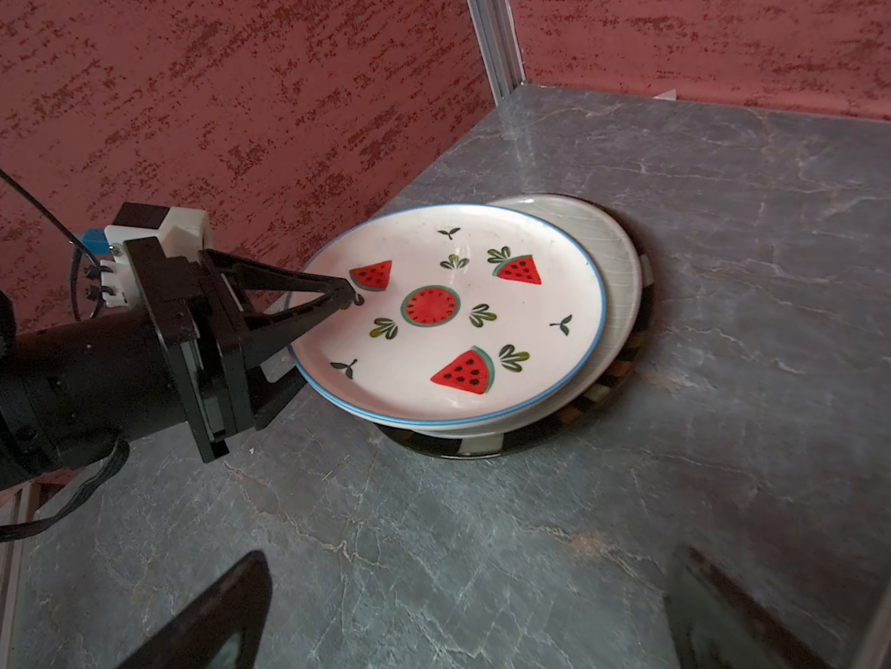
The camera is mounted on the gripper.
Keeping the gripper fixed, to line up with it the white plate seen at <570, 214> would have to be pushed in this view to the left.
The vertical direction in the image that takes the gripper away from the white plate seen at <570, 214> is down.
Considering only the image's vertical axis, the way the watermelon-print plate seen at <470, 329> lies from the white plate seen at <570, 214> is down.
